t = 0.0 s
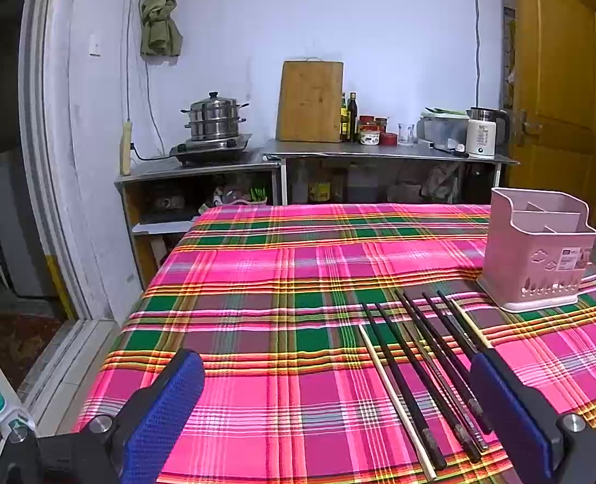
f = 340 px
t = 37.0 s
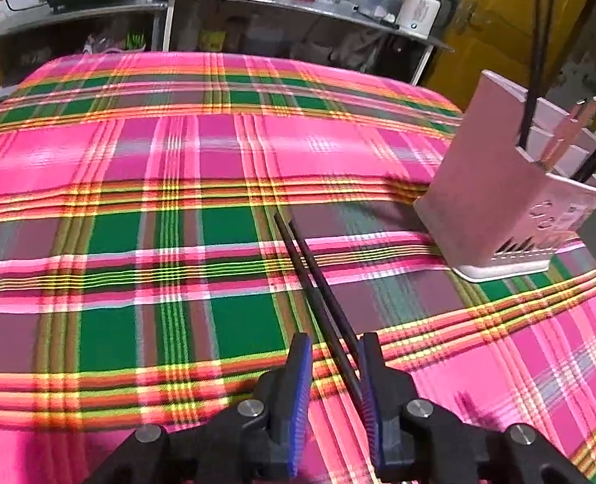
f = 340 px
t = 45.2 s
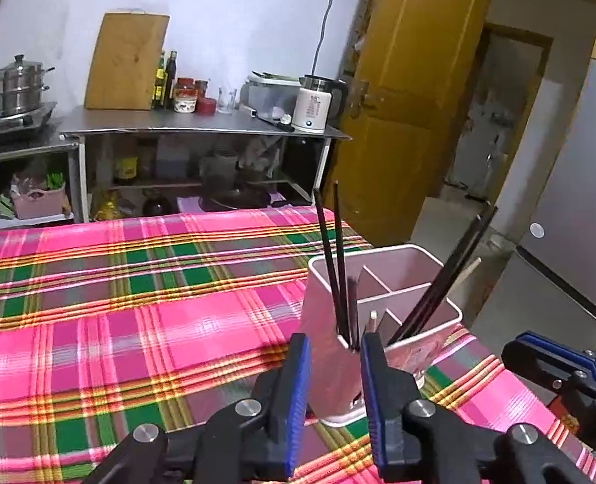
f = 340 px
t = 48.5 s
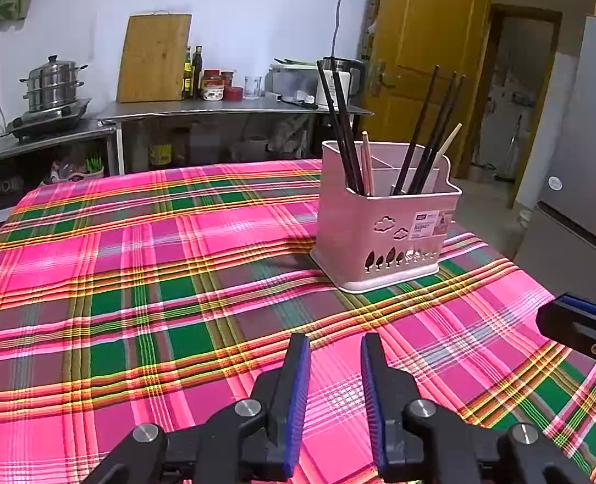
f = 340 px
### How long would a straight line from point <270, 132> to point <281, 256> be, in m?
1.4

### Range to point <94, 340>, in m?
0.3

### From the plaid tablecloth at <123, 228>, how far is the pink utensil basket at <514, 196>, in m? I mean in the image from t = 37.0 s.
0.3

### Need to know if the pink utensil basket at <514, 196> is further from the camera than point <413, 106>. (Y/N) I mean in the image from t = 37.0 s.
N.

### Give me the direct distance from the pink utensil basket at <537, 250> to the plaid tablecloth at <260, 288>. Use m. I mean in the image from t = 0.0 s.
0.4

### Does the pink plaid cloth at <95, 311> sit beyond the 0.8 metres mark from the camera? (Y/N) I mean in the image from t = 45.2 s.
N.

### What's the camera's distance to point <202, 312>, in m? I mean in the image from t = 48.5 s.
0.3

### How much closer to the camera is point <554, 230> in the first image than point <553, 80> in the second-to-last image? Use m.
1.6

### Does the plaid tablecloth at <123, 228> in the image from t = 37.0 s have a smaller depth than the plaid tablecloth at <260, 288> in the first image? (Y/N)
Y.

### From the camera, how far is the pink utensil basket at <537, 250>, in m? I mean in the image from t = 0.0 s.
0.3

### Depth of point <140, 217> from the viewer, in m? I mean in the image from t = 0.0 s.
1.5

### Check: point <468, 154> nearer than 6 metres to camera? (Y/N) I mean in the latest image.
Y.

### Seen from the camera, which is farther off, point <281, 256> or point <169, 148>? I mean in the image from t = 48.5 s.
point <169, 148>

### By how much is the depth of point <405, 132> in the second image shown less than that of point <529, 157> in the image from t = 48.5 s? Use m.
2.1

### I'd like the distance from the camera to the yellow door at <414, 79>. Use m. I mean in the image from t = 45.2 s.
1.6

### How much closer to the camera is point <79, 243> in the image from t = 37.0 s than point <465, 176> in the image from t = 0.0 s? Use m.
1.6

